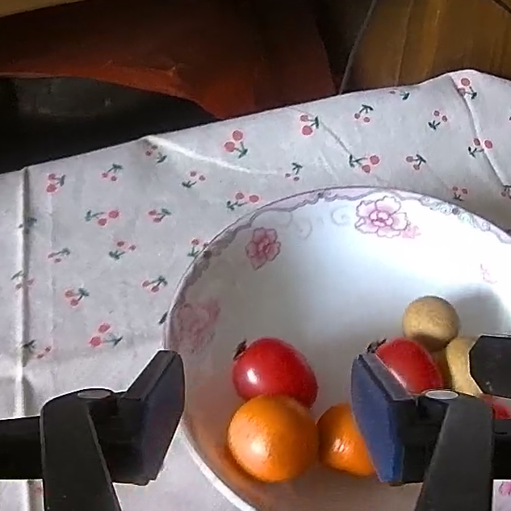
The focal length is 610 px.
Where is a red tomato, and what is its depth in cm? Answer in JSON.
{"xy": [275, 371], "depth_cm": 23.0}
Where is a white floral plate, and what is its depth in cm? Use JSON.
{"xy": [322, 265], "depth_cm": 29.9}
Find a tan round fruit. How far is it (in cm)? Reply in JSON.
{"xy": [431, 323], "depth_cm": 25.7}
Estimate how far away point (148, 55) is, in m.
0.384
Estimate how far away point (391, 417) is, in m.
0.107
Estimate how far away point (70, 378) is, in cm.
25.9
